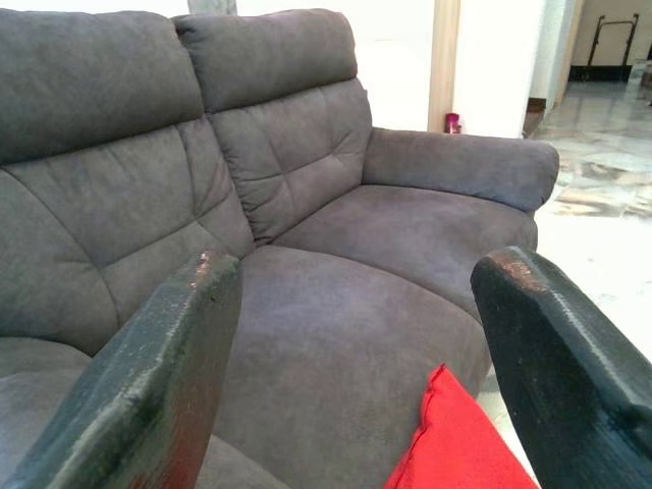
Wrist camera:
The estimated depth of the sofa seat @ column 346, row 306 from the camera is 72 centimeters.
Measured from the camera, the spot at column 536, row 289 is 7 centimeters away.
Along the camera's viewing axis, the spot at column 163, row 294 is 7 centimeters out.
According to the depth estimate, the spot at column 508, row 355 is 8 centimeters from the camera.
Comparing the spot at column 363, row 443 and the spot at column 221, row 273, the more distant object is the spot at column 363, row 443.
